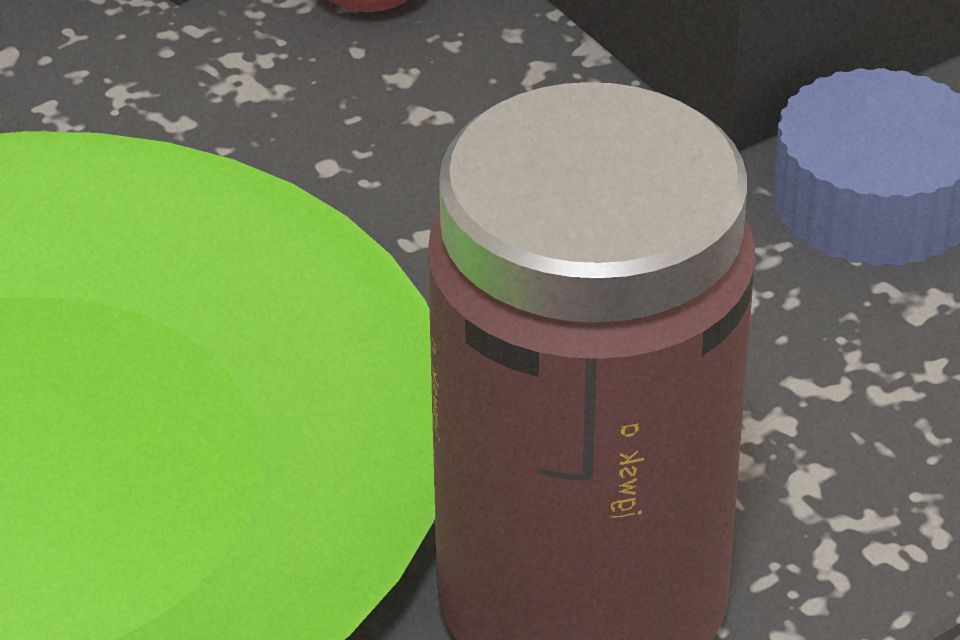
**Question:** the cap at 871,166 further than 43 cm from cam
Return JSON.
**Answer:** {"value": true}

**Question:** Estimate the camera's range to the point at 742,456. (in cm) Return JSON.
**Answer:** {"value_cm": 64.2}

**Question:** Between the cap at 871,166 and the point at 944,634, how far is it, in cm? Return JSON.
**Answer:** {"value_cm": 13.7}

**Question:** Guess how far the jar at 588,367 is from the lens. (in cm) Return JSON.
**Answer:** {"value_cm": 51.5}

**Question:** Depth reading at the point at 266,439, in cm? Return JSON.
**Answer:** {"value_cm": 64.1}

**Question:** I need the actual distance from the point at 525,360 to the jar at 588,367, not the on-screen one. (in cm) Return JSON.
**Answer:** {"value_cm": 1.2}

**Question:** How long would a straight line from the point at 742,456 to the point at 272,373 be, in cm? Return JSON.
**Answer:** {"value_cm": 11.5}

**Question:** How much distance separates the camera from the point at 525,360, in cm? Return JSON.
**Answer:** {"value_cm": 51.8}

